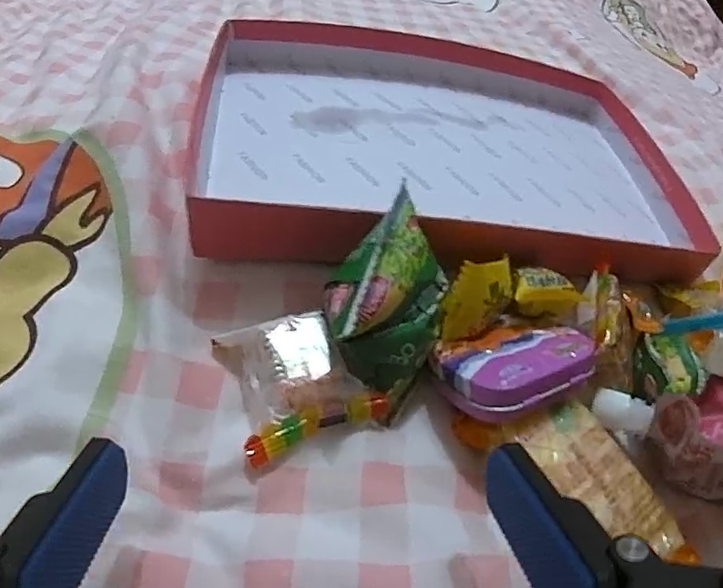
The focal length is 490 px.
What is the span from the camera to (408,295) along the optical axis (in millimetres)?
159

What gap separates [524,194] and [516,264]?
0.235ft

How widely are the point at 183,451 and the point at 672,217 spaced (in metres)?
0.301

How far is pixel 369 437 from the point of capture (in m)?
0.164

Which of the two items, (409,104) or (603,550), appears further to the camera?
(409,104)

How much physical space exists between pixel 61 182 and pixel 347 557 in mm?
197

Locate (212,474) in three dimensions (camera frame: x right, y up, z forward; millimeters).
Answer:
(-48, -59, 144)

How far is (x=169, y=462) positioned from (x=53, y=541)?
80 millimetres

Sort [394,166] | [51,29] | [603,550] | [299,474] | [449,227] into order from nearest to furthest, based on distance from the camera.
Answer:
[603,550] → [299,474] → [449,227] → [394,166] → [51,29]

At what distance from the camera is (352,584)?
0.406 feet

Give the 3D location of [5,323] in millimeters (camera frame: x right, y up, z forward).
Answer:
(-136, -11, 150)

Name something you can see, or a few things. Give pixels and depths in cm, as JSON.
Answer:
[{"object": "rainbow candy strip", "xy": [300, 397], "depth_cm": 15.4}, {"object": "long yellow-orange cracker packet", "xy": [607, 476], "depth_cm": 14.6}, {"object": "green triangular foil packet", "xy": [386, 294], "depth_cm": 15.5}, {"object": "purple oval tin", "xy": [512, 373], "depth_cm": 15.2}, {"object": "pink-and-white checked cartoon sheet", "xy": [292, 555], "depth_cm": 12.9}]

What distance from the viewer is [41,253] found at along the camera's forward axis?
0.555 feet

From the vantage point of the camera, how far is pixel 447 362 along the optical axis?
162 millimetres

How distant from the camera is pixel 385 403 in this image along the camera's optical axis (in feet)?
0.539

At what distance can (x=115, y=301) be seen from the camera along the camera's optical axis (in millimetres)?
172

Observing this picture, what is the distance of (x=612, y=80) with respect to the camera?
16.56 inches
